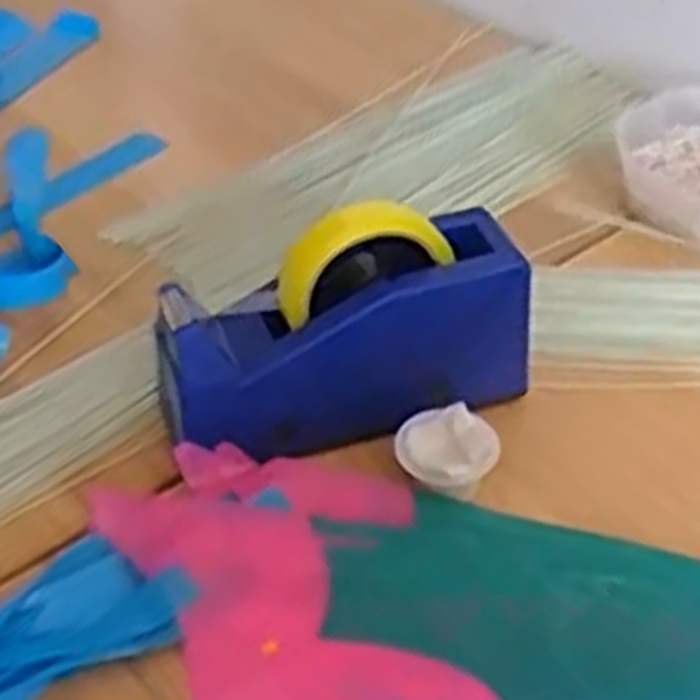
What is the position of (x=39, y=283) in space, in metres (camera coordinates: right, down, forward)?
(-0.204, -0.044, 0.837)

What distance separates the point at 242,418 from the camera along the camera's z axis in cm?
68.3

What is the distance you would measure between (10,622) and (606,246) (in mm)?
469

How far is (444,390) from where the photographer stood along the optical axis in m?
0.71

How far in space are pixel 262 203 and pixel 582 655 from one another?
0.45 m

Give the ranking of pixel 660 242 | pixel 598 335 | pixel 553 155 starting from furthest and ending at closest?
pixel 553 155, pixel 660 242, pixel 598 335

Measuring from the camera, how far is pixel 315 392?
68.7 cm

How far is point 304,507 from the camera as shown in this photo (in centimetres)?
66.0

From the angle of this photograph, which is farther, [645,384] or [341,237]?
[645,384]

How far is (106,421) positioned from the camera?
0.74 metres

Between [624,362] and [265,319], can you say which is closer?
[265,319]

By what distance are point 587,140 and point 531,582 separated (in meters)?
0.46

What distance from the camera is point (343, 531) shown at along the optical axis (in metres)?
0.64

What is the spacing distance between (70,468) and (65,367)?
0.08 metres

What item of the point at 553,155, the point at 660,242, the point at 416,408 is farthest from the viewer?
the point at 553,155

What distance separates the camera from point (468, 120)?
1.01m

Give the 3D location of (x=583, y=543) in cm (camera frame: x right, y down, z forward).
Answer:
(12.0, 9.9, 65.7)

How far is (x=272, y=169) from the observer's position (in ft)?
3.17

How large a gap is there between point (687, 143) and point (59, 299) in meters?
0.46

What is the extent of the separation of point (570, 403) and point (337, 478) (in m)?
0.15

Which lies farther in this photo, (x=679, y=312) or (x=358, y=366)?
(x=679, y=312)

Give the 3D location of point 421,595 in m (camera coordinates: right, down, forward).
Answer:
(0.034, 0.118, 0.615)

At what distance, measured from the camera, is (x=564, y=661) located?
587 mm
